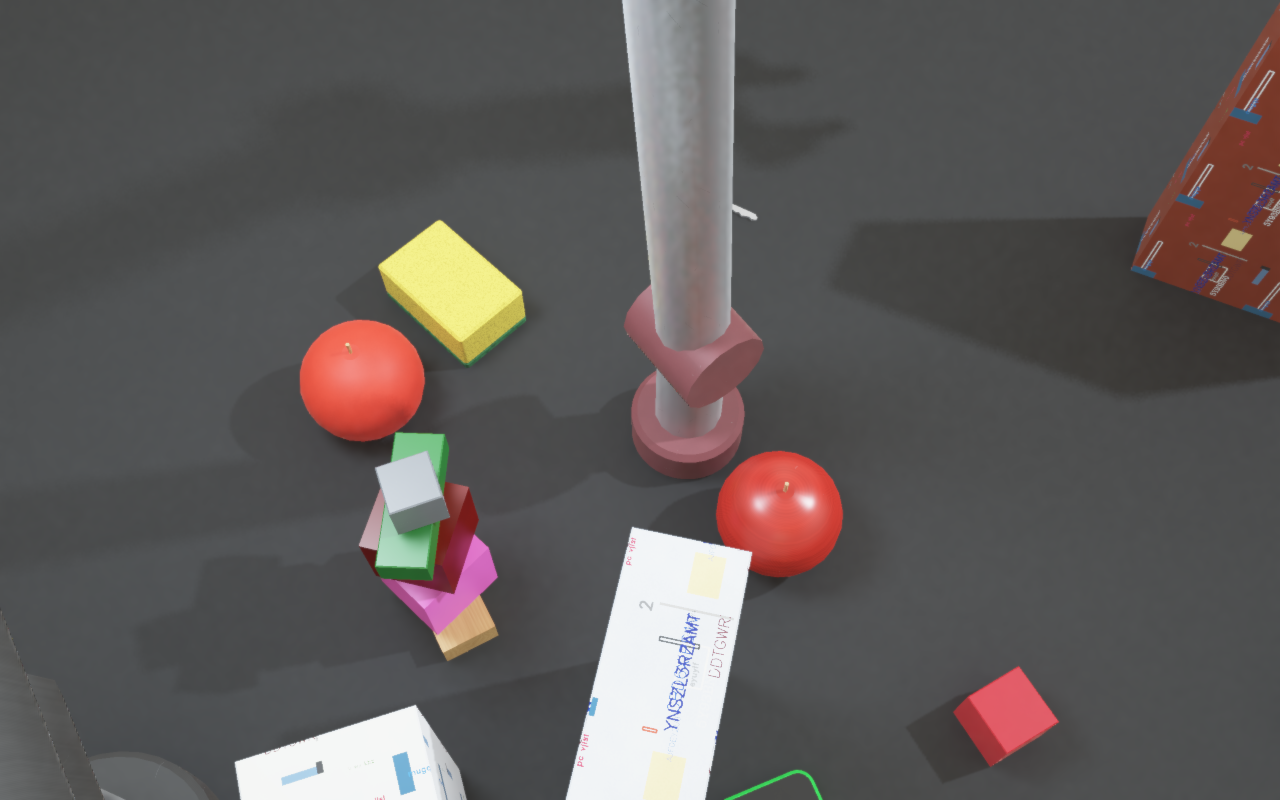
estimated depth of the cube located at column 1005, row 716 = 713mm
the block located at column 412, row 492 vs point column 105, row 542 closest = the block located at column 412, row 492
point-to-point distance the cube located at column 1005, row 716–point column 769, row 329 = 321mm
direct distance the block located at column 412, row 492–the sponge located at column 453, row 293 = 250mm
farther of the sponge located at column 453, row 293 and point column 399, row 15 = point column 399, row 15
